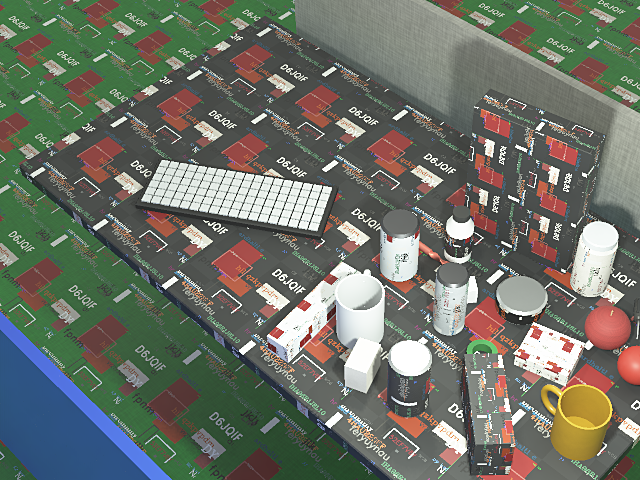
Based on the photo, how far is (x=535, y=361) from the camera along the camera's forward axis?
165.6 cm

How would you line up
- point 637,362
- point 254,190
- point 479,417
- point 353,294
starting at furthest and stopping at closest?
point 254,190
point 353,294
point 637,362
point 479,417

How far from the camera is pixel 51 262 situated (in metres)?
2.680

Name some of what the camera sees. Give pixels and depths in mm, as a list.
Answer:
- box (487, 414): 1521 mm
- mug (359, 299): 1736 mm

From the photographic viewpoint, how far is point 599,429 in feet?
4.944

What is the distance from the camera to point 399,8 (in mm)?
2146

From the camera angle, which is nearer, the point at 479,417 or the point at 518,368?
the point at 479,417

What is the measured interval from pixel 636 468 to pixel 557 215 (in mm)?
791

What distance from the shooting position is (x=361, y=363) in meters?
1.627

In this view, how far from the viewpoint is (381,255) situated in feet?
5.859

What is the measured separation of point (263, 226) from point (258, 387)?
2.073 feet

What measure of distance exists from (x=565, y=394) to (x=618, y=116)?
1.900 ft

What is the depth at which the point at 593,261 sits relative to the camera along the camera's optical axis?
1700 millimetres

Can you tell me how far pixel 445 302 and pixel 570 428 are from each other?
0.281 metres

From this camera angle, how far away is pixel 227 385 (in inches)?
94.90

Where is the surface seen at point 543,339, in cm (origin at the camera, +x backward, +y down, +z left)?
(-168.4, 16.1, -36.2)

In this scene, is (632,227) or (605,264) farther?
(632,227)

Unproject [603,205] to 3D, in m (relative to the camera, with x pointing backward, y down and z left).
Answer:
(-2.030, -0.067, -0.554)
